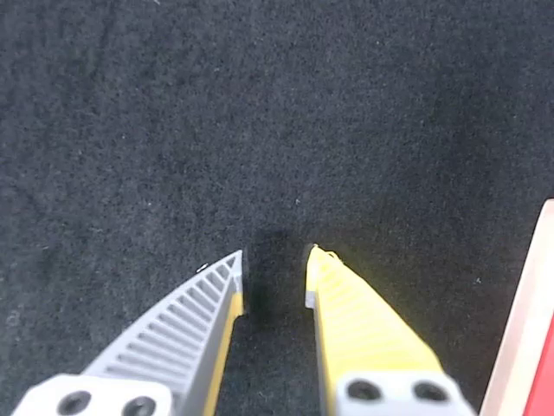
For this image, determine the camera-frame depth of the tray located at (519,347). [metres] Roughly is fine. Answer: 0.14 metres
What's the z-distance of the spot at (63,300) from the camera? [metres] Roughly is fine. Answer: 0.13 metres
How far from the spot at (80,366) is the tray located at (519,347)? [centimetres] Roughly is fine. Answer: 15 centimetres
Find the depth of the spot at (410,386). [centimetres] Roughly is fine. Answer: 7 centimetres
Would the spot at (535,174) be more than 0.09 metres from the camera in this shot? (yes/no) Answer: yes
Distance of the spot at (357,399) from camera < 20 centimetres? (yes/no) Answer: yes
